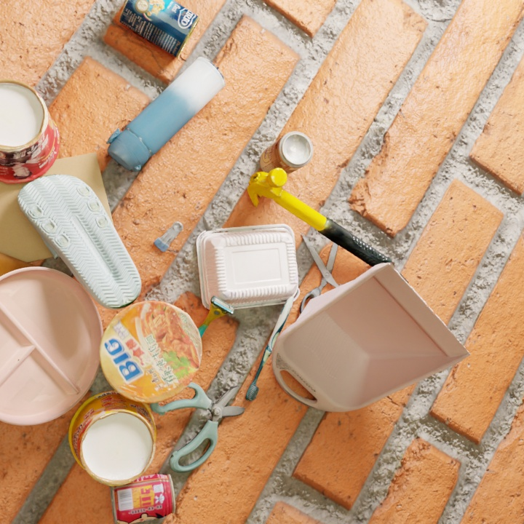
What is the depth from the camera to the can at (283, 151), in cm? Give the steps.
Opposite edges: (261, 170), (307, 135)
Real size across the line of sight ~ 9.5 cm
Size in the image = sqrt((307 - 261)**2 + (170 - 135)**2) = 58 px
Focal length ~ 670 px
Distance = focal length * real size / size in the image = 670 * 9.5 / 58 = 109.7 cm
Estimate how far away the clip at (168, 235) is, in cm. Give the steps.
Opposite edges: (157, 248), (182, 223)
Real size across the line of sight ~ 5.7 cm
Size in the image = sqrt((182 - 157)**2 + (248 - 223)**2) = 35 px
Distance = focal length * real size / size in the image = 670 * 5.7 / 35 = 109.1 cm
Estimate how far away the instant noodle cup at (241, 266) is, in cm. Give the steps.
Opposite edges: (198, 266), (298, 266)
Real size across the line of sight ~ 16.6 cm
Size in the image = 298 - 198 = 100 px
Distance = focal length * real size / size in the image = 670 * 16.6 / 100 = 111.2 cm
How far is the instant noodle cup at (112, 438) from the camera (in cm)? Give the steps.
Opposite edges: (112, 391), (112, 486)
Real size across the line of sight ~ 14.5 cm
Size in the image = 486 - 391 = 95 px
Distance = focal length * real size / size in the image = 670 * 14.5 / 95 = 102.3 cm
